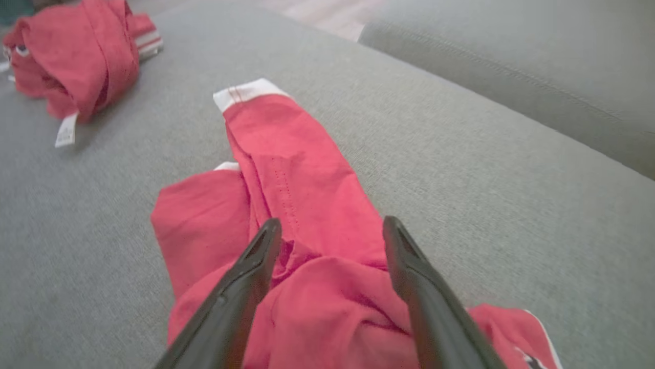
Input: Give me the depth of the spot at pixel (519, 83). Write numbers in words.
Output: fifteen inches
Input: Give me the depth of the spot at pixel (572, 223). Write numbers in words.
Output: seven inches
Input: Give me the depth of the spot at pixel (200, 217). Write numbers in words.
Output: five inches
